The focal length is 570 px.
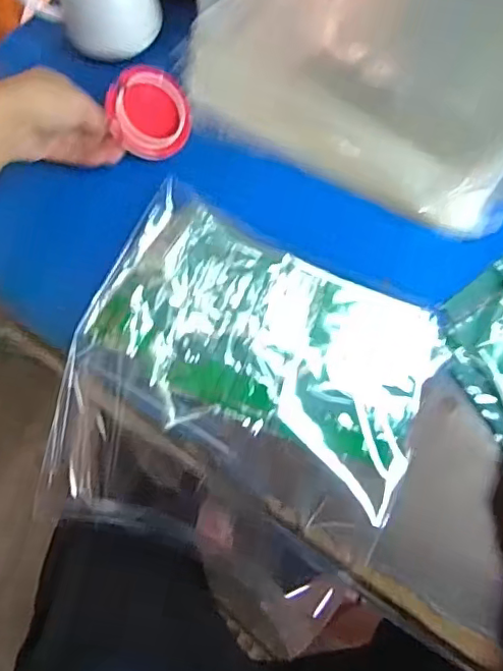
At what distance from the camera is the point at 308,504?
0.455 meters

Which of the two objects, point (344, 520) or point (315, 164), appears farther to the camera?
point (315, 164)

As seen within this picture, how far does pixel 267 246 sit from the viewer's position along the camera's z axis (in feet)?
1.658

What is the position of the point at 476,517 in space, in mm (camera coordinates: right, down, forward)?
(183, 149, 461)

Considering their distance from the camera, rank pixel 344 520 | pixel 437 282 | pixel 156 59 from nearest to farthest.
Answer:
pixel 344 520
pixel 437 282
pixel 156 59

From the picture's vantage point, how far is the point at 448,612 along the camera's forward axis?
1.417 ft

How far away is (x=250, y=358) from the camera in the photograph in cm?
47.6

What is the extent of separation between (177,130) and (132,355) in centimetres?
23.4

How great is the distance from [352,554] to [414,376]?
0.154 meters

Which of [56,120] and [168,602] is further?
[168,602]

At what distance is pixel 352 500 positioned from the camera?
448mm

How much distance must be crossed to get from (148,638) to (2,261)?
1.337ft

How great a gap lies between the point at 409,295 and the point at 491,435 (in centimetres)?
14.0

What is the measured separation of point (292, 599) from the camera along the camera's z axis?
0.457m

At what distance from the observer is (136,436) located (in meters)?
0.480

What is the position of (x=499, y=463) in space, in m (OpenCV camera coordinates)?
(0.205, 0.106, 0.469)

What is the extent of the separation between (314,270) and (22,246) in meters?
0.308

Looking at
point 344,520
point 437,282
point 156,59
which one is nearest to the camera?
point 344,520

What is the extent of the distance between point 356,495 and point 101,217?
1.246 feet

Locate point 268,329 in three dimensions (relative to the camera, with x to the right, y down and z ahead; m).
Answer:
(0.014, -0.005, 0.483)

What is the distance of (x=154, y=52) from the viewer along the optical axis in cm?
59.9

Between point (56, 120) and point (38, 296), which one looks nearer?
point (56, 120)

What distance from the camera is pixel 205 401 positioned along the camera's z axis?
0.475 meters
